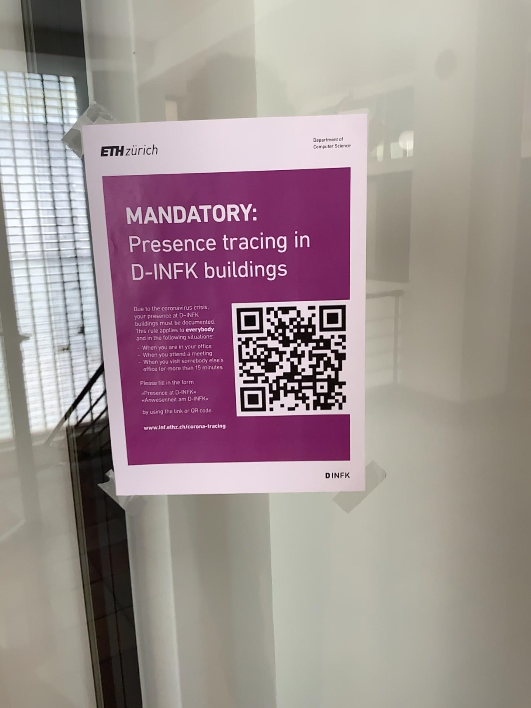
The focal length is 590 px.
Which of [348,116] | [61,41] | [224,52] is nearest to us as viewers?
[348,116]

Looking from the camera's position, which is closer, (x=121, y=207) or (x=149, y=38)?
(x=121, y=207)

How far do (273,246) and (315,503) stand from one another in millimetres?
776

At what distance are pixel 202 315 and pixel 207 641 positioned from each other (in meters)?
0.85

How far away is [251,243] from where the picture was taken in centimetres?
46

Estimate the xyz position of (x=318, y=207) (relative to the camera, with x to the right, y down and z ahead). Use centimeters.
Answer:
(4, -11, 45)

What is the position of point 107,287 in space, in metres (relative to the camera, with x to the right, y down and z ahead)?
(-0.12, -0.05, 0.47)

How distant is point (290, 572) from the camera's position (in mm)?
1201

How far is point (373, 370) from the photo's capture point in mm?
1009

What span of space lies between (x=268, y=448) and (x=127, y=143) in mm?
266

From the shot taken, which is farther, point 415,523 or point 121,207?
point 415,523

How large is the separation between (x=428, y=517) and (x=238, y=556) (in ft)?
1.24

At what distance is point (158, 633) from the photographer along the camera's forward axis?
1.04 metres

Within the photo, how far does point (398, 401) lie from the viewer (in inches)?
39.1

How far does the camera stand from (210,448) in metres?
0.49

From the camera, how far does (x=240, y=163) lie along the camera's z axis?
0.44 m

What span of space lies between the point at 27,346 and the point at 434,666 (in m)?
0.95

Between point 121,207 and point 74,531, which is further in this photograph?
point 74,531

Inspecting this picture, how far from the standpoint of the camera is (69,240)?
35.7 inches

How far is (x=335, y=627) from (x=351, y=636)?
0.12 ft

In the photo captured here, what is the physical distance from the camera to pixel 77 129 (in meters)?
0.51

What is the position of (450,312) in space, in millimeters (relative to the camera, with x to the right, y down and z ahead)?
(287, -52, 913)

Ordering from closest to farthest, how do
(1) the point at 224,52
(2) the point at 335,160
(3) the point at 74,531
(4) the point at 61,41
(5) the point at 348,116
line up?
1. (2) the point at 335,160
2. (5) the point at 348,116
3. (4) the point at 61,41
4. (1) the point at 224,52
5. (3) the point at 74,531
